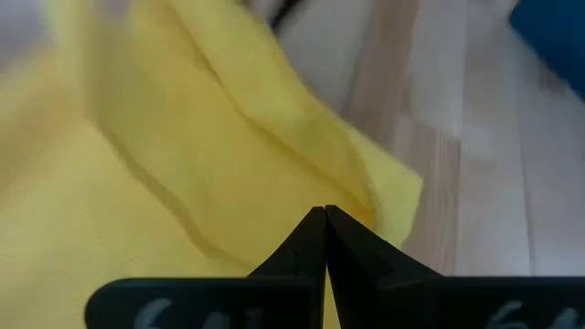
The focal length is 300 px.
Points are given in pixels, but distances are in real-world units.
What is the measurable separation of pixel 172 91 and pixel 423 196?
0.474ft

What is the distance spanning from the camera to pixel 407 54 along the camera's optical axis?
21.4cm

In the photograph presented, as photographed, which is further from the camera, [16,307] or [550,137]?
[550,137]

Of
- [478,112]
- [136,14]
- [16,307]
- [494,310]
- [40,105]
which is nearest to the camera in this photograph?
[494,310]

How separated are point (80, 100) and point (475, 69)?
255mm

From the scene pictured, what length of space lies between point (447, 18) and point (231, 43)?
194 mm

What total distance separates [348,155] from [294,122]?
3.3 centimetres

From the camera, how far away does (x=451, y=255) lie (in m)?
0.150

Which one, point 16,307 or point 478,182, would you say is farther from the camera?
point 478,182

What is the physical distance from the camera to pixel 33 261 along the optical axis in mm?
106

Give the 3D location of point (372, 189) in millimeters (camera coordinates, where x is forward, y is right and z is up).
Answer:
(149, 39, -11)

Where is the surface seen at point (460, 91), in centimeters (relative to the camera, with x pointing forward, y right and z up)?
(20.8, 11.7, 5.4)

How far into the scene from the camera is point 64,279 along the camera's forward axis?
0.347 feet

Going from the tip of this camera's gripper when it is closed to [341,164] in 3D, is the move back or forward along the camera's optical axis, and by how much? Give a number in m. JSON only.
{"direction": "forward", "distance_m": 0.043}

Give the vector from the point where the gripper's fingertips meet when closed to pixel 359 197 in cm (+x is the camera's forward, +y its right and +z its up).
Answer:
(4.0, 2.2, 0.4)

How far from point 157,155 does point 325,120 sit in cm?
8.5

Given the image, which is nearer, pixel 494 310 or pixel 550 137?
pixel 494 310

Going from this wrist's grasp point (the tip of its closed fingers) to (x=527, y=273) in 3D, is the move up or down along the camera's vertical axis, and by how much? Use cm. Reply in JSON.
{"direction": "down", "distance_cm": 3.7}

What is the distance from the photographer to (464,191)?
170mm

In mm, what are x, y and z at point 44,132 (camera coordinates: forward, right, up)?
(125, -108, 15)

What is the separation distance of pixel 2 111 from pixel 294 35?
0.520ft

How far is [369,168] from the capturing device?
15.4 cm

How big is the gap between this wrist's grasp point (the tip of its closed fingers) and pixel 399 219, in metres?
0.057

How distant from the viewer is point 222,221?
0.130 meters

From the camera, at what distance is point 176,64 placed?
0.509 ft

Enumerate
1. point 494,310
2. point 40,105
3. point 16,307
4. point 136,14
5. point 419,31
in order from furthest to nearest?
1. point 419,31
2. point 136,14
3. point 40,105
4. point 16,307
5. point 494,310

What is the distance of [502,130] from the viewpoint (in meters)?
0.199
